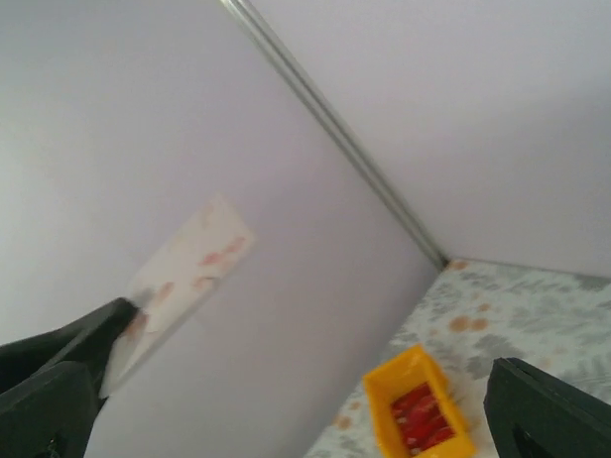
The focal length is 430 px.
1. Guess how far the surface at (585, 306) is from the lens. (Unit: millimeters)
~671 mm.
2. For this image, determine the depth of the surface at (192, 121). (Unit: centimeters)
~72.1 cm.
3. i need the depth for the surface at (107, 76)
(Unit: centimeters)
~65.5 cm.
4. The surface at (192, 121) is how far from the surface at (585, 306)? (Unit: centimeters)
~69.6 cm.
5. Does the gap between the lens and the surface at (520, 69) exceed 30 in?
No.
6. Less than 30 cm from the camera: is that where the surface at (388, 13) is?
No.
